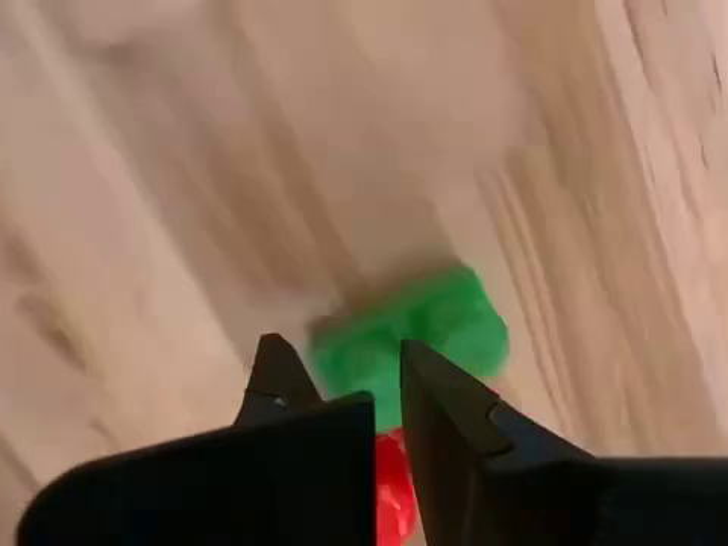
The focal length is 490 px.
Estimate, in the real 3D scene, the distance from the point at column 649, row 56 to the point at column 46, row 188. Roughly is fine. Approximately 210 mm
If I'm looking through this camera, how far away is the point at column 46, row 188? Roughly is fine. Approximately 157 mm
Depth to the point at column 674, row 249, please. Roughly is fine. Approximately 190 mm
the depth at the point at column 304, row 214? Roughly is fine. Approximately 169 mm
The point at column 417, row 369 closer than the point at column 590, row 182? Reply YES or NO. YES
